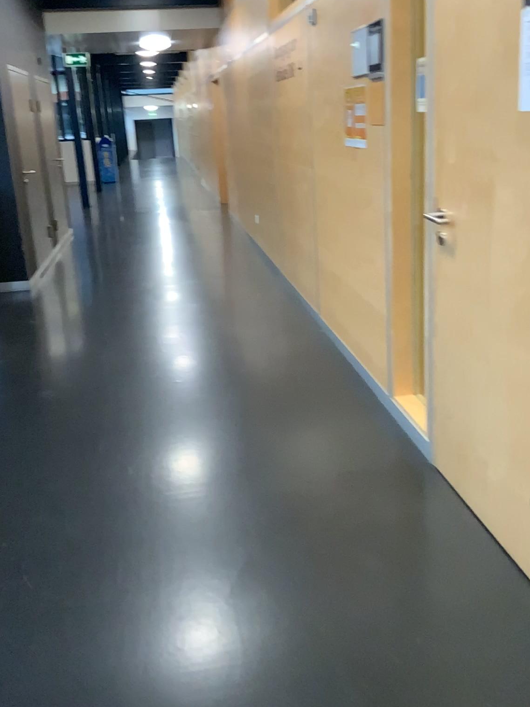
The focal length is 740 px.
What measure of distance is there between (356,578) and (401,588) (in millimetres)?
149

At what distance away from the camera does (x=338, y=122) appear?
3.96m

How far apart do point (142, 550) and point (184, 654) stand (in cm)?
57

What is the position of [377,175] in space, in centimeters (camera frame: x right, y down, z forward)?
(53, -83, 344)

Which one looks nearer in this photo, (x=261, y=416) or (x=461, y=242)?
(x=461, y=242)

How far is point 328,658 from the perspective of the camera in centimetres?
204

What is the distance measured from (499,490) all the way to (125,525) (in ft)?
4.35

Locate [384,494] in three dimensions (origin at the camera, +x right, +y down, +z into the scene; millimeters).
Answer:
(459, 539, 2880)

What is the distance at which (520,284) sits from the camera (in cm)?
213

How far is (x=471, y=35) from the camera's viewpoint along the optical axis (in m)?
2.25

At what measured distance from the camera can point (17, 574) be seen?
2513 mm

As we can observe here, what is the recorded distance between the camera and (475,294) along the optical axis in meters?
2.47

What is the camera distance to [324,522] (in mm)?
2713

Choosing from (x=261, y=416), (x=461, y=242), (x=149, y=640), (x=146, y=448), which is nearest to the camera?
(x=149, y=640)

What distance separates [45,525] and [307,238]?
280 centimetres

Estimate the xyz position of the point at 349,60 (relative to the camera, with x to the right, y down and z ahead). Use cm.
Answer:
(42, -146, 362)

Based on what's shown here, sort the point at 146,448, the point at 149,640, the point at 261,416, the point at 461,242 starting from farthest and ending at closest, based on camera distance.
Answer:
the point at 261,416 > the point at 146,448 > the point at 461,242 > the point at 149,640

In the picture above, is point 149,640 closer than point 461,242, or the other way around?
point 149,640

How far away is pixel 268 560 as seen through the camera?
2.50 m

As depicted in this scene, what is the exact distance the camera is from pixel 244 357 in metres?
4.48

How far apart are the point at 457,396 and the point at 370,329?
1092mm

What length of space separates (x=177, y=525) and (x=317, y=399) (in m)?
1.28
